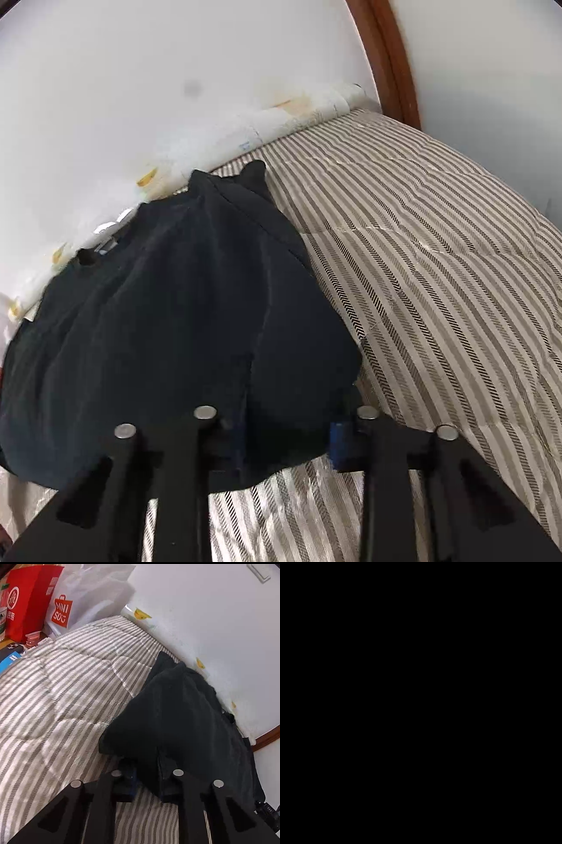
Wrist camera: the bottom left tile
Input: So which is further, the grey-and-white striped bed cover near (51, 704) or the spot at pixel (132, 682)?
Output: The spot at pixel (132, 682)
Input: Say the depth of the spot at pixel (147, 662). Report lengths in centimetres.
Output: 25.7 cm
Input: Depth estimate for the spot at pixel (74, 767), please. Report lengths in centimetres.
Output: 9.3 cm
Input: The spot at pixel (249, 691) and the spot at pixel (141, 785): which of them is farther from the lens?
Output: The spot at pixel (249, 691)
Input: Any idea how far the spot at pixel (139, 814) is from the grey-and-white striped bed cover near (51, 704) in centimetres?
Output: 13.9 cm
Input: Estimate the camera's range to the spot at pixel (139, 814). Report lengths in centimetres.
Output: 9.6 cm
